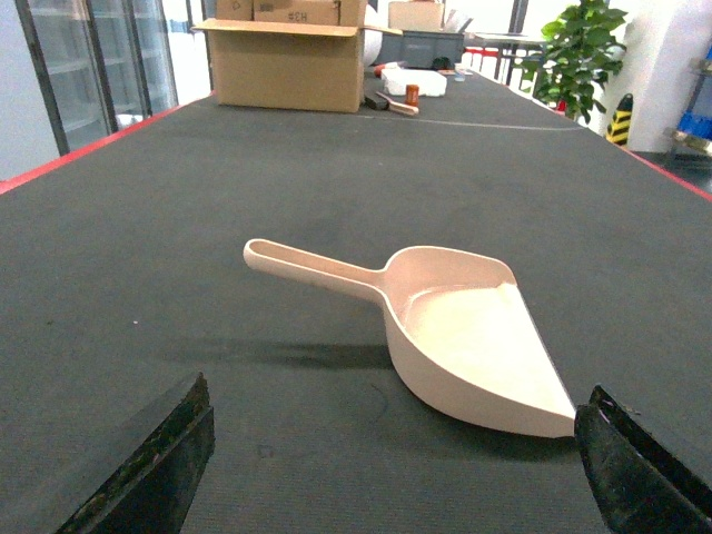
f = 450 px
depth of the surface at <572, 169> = 98.5 cm
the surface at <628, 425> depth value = 8.5 cm
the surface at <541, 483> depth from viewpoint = 30.8 cm
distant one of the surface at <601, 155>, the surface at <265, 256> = the surface at <601, 155>
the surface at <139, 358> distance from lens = 40.4 cm
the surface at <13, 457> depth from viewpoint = 31.1 cm
